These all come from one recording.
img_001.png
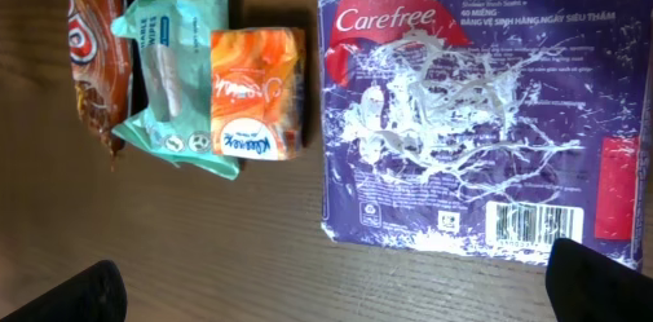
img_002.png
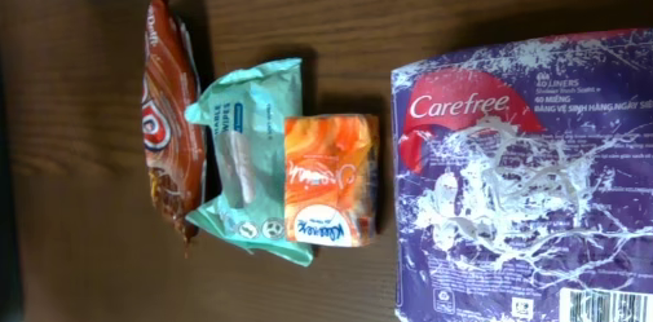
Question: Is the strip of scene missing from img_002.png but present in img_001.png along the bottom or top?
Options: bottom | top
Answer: bottom

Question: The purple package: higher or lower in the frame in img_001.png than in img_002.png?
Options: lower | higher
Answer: higher

